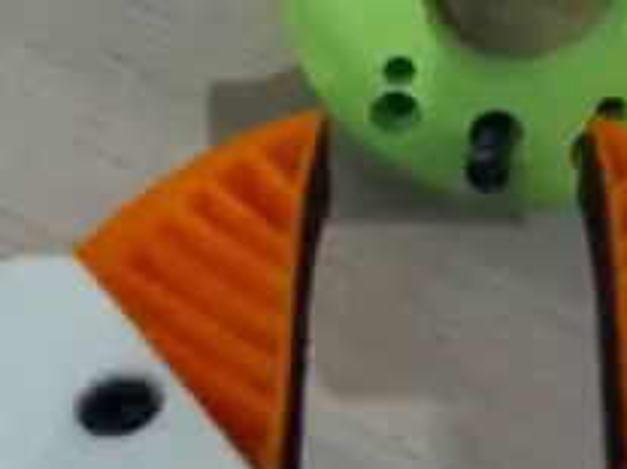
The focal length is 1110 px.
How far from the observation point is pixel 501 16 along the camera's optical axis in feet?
0.697

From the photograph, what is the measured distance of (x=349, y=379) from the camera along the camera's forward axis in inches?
9.98

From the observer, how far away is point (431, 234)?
236 millimetres

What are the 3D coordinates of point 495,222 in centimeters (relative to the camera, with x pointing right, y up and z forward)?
(3.8, 0.3, 23.3)

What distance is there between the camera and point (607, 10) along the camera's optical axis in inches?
8.19

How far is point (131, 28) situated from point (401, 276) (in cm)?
7.7

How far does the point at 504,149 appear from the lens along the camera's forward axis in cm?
20.6

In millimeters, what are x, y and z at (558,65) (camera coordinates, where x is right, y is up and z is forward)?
(47, 32, 205)

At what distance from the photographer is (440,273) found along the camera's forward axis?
0.786 ft

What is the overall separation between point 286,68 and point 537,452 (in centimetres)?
10.5

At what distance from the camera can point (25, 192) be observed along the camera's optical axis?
0.806 ft

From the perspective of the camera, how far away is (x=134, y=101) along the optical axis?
9.18 inches

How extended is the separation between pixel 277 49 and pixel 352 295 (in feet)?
0.187

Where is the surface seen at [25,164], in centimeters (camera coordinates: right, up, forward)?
(-6.1, 1.5, 24.3)

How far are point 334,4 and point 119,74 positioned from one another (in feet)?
0.180

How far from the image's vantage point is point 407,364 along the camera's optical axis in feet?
0.820
